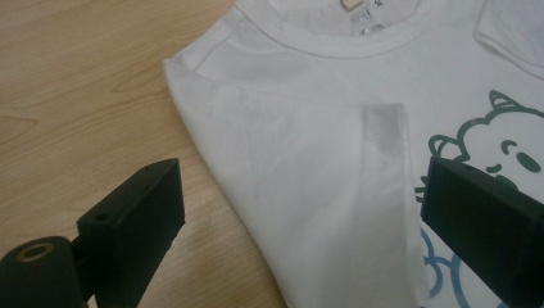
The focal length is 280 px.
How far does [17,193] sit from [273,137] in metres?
0.12

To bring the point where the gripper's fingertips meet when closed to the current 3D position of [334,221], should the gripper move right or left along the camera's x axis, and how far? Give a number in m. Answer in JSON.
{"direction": "right", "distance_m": 0.021}

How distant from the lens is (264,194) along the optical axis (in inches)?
5.39

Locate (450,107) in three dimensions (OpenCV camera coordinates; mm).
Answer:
(107, -28, 166)

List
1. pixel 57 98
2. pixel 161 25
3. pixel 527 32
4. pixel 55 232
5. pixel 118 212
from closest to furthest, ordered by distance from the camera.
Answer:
1. pixel 118 212
2. pixel 55 232
3. pixel 57 98
4. pixel 161 25
5. pixel 527 32

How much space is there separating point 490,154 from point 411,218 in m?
0.07

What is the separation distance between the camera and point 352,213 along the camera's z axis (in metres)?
0.14

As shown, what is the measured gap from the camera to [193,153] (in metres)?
0.14

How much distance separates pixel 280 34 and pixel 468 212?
14.0cm

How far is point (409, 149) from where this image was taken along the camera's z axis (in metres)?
0.15

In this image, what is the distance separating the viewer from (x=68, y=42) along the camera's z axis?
156 mm

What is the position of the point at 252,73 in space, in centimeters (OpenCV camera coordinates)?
(-1.2, -4.6, 16.0)

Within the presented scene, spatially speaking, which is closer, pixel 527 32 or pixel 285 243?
pixel 285 243

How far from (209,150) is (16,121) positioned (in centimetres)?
9.7

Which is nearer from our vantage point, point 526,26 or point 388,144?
point 388,144

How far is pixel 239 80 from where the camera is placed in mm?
158

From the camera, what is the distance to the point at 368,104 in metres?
0.16

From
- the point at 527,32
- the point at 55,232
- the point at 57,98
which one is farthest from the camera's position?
the point at 527,32

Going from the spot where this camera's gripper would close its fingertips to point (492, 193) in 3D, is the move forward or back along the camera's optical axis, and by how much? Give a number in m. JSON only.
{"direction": "back", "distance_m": 0.044}

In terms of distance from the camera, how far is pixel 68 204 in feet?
0.42

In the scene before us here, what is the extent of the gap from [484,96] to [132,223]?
0.20m

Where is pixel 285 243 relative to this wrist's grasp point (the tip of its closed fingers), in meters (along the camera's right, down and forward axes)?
(-0.004, 0.034, 0.016)

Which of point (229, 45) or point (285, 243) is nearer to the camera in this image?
point (285, 243)

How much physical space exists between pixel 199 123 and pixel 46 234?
8.4 centimetres

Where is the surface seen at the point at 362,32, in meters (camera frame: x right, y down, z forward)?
(0.058, -0.078, 0.179)

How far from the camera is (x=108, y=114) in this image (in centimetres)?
14.3

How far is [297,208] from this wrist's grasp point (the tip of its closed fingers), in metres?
0.03
